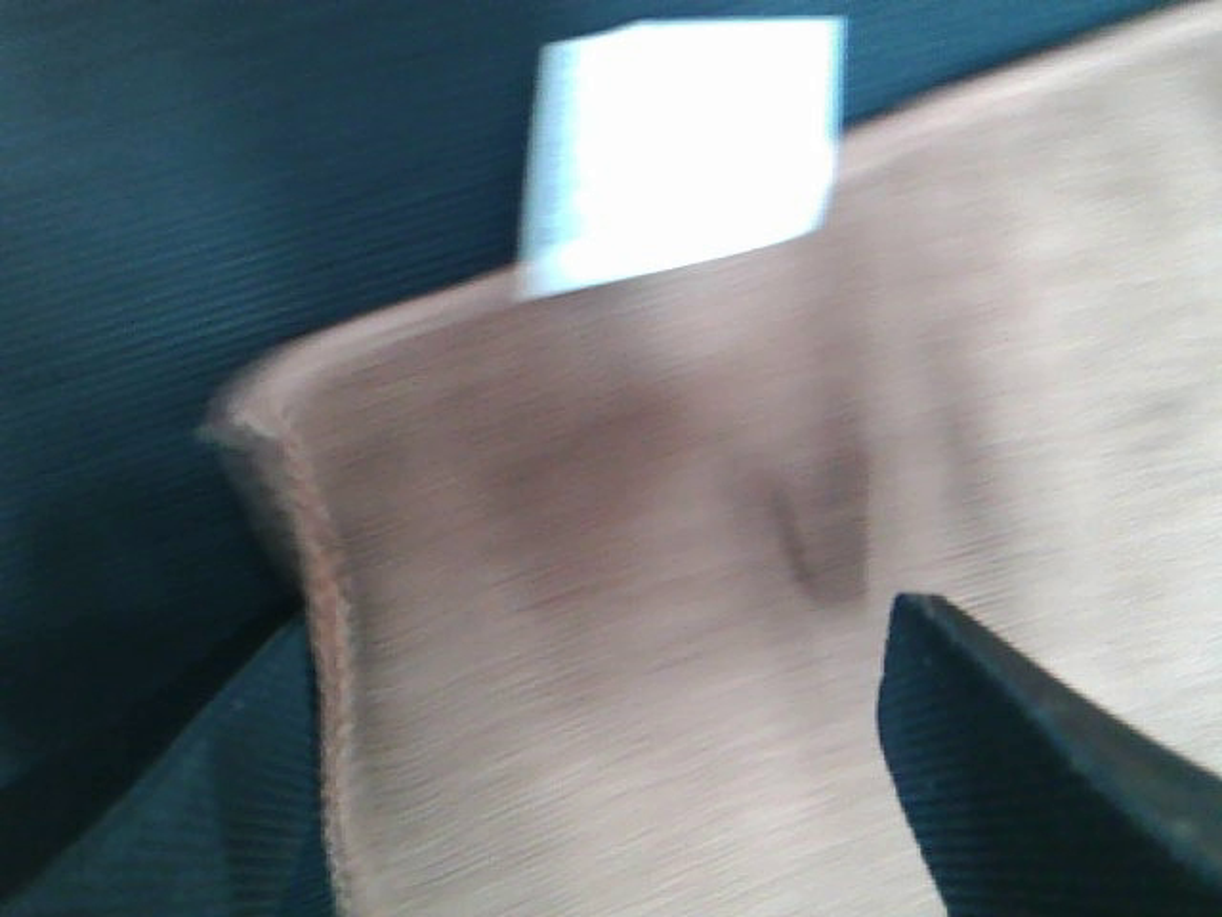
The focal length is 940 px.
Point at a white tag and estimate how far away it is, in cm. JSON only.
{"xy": [684, 138], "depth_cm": 12.4}
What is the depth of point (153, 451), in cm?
11.6
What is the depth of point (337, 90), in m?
0.11
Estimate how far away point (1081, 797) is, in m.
0.08
